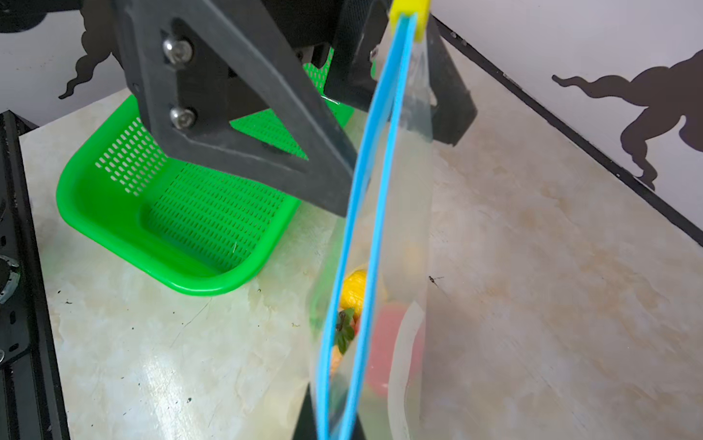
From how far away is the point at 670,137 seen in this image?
43.7 centimetres

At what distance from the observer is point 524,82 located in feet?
1.803

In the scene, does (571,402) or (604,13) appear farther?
(604,13)

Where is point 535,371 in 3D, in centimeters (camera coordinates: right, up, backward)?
(18.7, -14.5, -35.8)

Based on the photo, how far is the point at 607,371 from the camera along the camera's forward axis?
361mm

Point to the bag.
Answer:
(411, 173)

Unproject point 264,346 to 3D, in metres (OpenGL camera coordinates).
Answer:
(-0.098, -0.131, -0.361)

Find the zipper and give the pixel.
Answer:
(371, 213)

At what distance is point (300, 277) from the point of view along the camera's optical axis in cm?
39.5

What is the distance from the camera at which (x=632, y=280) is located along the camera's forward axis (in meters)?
0.402

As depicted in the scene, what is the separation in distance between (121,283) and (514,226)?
0.496 metres

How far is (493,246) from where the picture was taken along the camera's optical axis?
0.417 m

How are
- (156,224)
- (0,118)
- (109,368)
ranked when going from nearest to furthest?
(109,368) → (156,224) → (0,118)

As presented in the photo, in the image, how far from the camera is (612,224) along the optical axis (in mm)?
432

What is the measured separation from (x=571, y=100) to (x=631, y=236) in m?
0.204

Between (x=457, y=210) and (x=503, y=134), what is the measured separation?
146 millimetres

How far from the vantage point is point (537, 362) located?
14.25 inches

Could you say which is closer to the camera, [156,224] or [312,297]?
[312,297]

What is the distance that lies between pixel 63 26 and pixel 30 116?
16.9 cm
